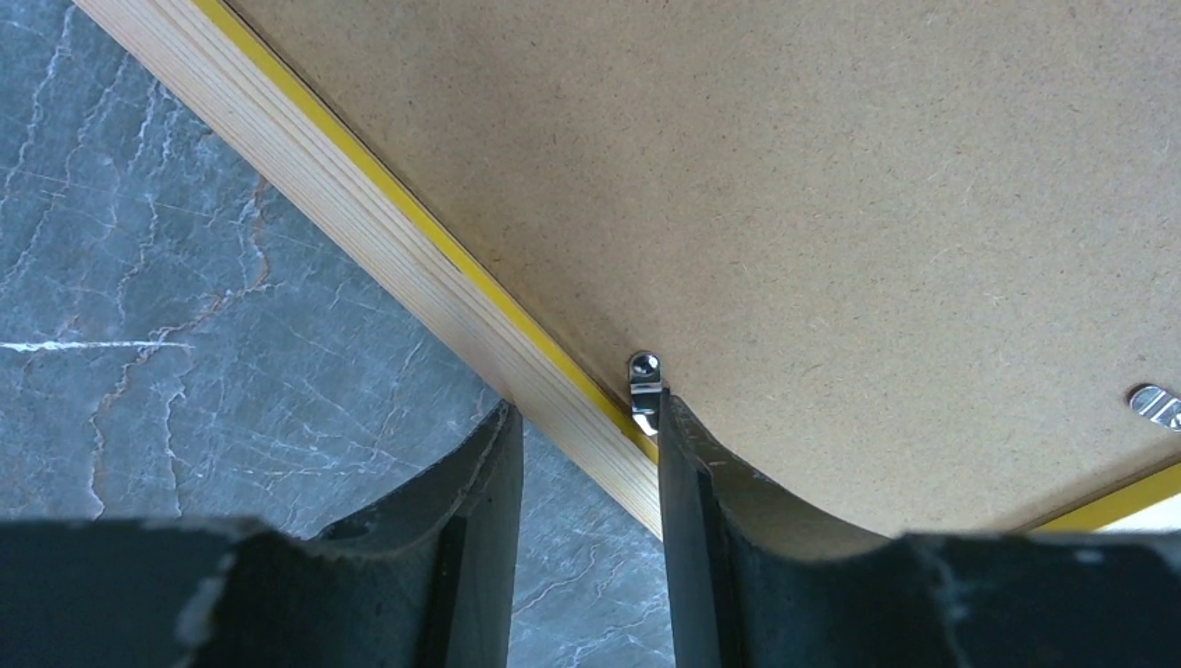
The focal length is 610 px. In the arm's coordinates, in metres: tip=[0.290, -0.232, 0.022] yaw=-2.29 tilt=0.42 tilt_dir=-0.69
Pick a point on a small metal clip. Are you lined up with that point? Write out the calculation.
Small metal clip: pixel (645, 383)
Spot straight below the gripper: (592, 401)
Error right in the image ~ 0.013 m
Error up in the image ~ 0.003 m
Image right, in the arm's axes = (cos(yaw), sin(yaw)) = (cos(-2.29), sin(-2.29)) = (-0.659, -0.752)
Image up, in the arm's axes = (-sin(yaw), cos(yaw)) = (0.752, -0.659)
Move = error right * image right + error up * image up = 0.013 * (-0.659, -0.752) + 0.003 * (0.752, -0.659) = (-0.006, -0.012) m
New position = tip + move = (0.290, -0.232) + (-0.006, -0.012) = (0.284, -0.244) m
Distance to move = sqrt((-0.006)**2 + (-0.012)**2) = 0.013 m
Lined up (within 0.02 m)? 0.013 < 0.02, so yes
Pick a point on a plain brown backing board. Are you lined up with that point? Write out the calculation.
Plain brown backing board: pixel (834, 198)
Spot straight below the gripper: (592, 401)
Error right in the image ~ 0.054 m
Error up in the image ~ 0.051 m
Image right, in the arm's axes = (cos(yaw), sin(yaw)) = (cos(-2.29), sin(-2.29)) = (-0.659, -0.752)
Image up, in the arm's axes = (-sin(yaw), cos(yaw)) = (0.752, -0.659)
Move = error right * image right + error up * image up = 0.054 * (-0.659, -0.752) + 0.051 * (0.752, -0.659) = (0.003, -0.074) m
New position = tip + move = (0.290, -0.232) + (0.003, -0.074) = (0.293, -0.306) m
Distance to move = sqrt(0.003**2 + (-0.074)**2) = 0.074 m
Lined up (within 0.02 m)? 0.074 >= 0.02, so no
